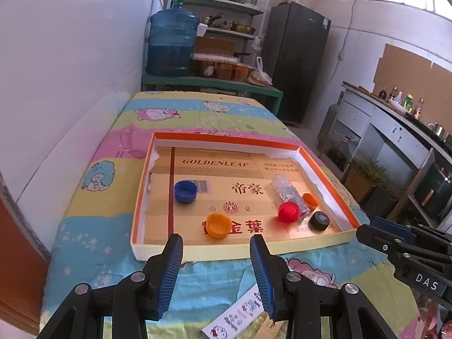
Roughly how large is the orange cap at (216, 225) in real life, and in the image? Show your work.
Real span ~ 3.0 cm
Edge pixels: (205, 224), (231, 227)
Span in the image = sqrt((231 - 205)**2 + (227 - 224)**2) = 26 px
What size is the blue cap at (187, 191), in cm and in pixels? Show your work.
Real span ~ 3.1 cm
Edge pixels: (174, 191), (197, 191)
Span in the image = 197 - 174 = 23 px
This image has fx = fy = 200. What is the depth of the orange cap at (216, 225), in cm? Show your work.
Depth = focal length * real span / span in the image = 200 * 3.0 / 26 = 23.1 cm
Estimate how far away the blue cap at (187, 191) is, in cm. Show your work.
Depth = focal length * real span / span in the image = 200 * 3.1 / 23 = 27.0 cm
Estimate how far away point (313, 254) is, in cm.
22.4
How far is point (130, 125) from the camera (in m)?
0.402
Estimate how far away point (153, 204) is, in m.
0.241
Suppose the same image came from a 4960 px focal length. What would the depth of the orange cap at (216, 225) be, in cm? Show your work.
Depth = focal length * real span / span in the image = 4960 * 3.0 / 26 = 572.3 cm
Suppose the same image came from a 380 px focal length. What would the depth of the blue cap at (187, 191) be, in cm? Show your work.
Depth = focal length * real span / span in the image = 380 * 3.1 / 23 = 51.2 cm
